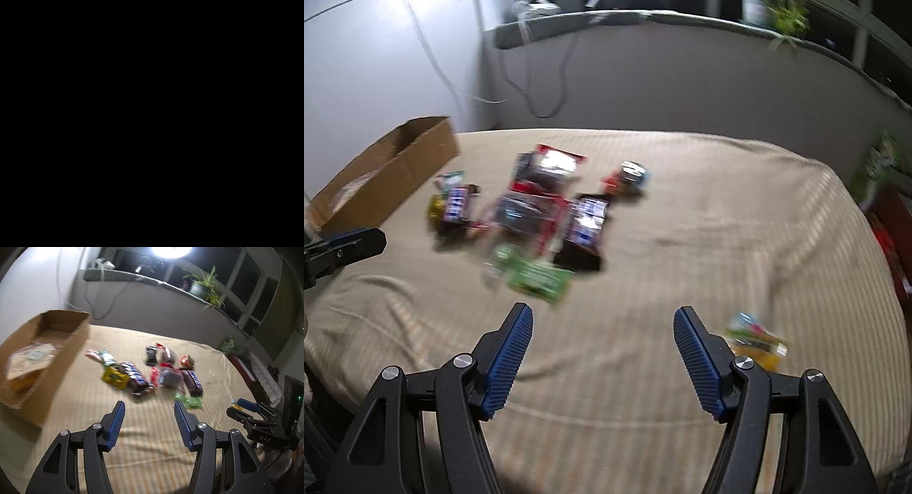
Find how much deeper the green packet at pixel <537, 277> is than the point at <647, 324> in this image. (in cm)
about 2.6 cm
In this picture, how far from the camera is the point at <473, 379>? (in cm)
about 6.6 cm
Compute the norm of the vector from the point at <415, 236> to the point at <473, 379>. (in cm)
about 24.2 cm
